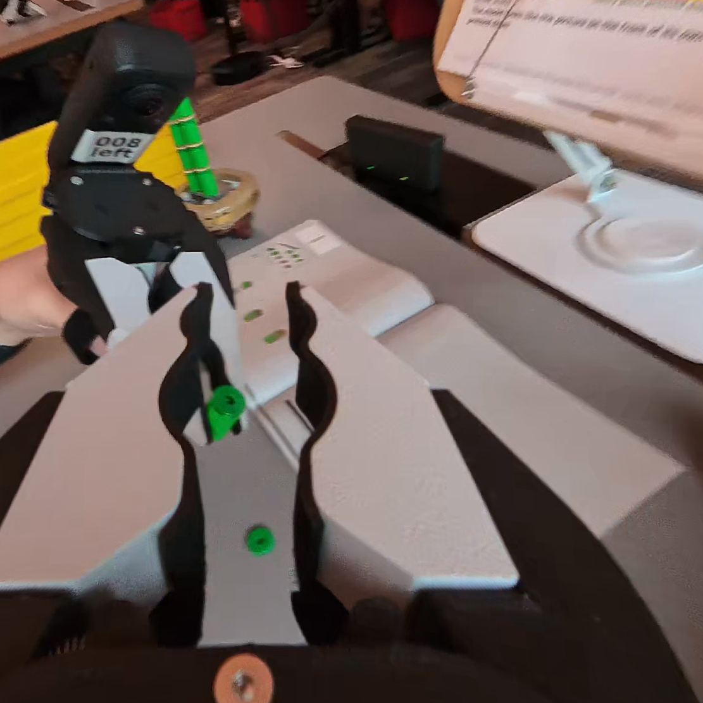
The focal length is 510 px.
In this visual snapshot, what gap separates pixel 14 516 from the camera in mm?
64

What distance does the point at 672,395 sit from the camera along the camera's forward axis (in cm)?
36.4

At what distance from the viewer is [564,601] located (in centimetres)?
6.9

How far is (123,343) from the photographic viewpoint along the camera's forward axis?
99 millimetres

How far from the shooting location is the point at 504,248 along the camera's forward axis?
0.480 meters

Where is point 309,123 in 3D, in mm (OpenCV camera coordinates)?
(-73, -342, 749)

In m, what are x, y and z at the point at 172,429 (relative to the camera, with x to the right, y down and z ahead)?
(-0.032, 0.013, 0.084)

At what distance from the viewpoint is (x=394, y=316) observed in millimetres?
430

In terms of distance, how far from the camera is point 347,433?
0.286 ft

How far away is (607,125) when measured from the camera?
0.326m

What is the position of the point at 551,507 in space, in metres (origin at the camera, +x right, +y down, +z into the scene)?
(0.027, 0.022, 0.081)

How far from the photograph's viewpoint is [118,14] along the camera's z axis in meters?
1.450
